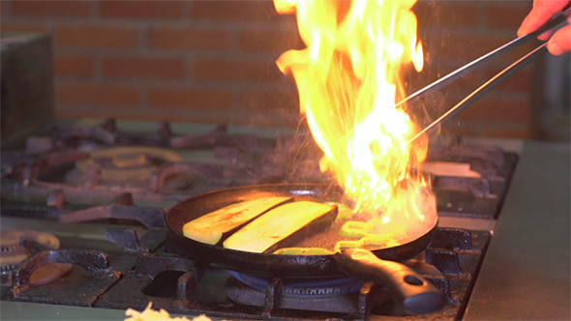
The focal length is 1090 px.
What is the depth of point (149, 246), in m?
1.23
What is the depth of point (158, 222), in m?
1.28
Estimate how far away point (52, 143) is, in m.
1.63
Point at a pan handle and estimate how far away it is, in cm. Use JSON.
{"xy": [392, 279], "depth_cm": 95.0}
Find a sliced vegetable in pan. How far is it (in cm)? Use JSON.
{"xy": [282, 226], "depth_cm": 117.8}
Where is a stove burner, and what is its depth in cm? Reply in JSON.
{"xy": [304, 285], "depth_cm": 110.1}
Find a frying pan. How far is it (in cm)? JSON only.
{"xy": [310, 265], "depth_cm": 105.1}
